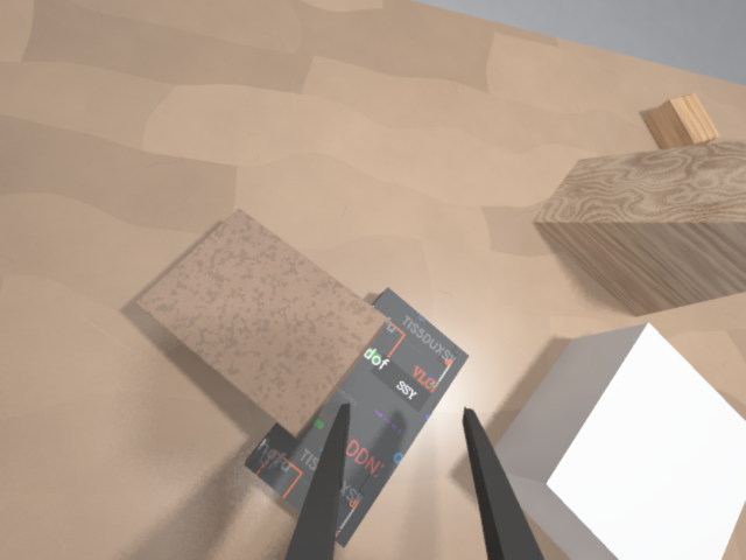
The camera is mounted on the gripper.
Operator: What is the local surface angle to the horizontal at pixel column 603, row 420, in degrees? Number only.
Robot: 0
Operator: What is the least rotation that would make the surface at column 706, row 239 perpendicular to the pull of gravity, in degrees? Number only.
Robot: 90
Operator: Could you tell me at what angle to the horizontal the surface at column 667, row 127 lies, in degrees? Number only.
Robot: 90
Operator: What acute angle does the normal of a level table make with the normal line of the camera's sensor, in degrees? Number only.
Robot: 22
